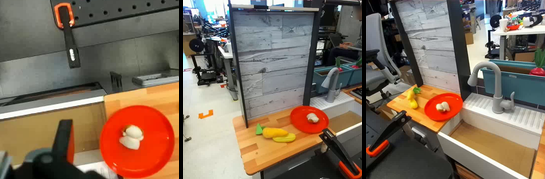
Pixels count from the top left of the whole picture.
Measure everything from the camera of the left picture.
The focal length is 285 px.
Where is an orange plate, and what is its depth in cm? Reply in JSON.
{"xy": [154, 153], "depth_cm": 72.1}
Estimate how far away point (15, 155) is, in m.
0.809
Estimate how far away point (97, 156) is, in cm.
80.7
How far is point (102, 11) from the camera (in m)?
0.489
